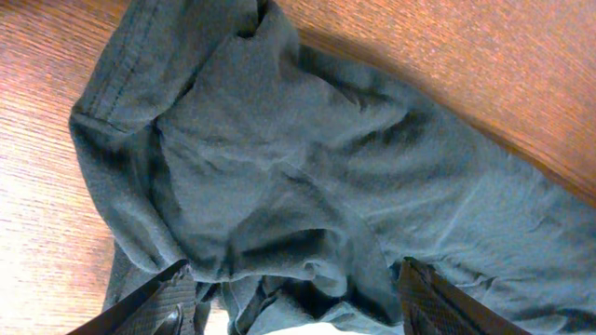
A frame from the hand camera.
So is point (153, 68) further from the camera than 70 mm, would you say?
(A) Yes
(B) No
(A)
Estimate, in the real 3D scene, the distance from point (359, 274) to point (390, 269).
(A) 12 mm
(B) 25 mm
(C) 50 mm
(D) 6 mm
(B)
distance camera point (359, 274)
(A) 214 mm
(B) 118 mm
(A)
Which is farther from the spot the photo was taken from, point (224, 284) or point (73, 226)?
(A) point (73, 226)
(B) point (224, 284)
(B)
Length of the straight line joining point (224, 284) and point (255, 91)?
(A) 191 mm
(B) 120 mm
(B)
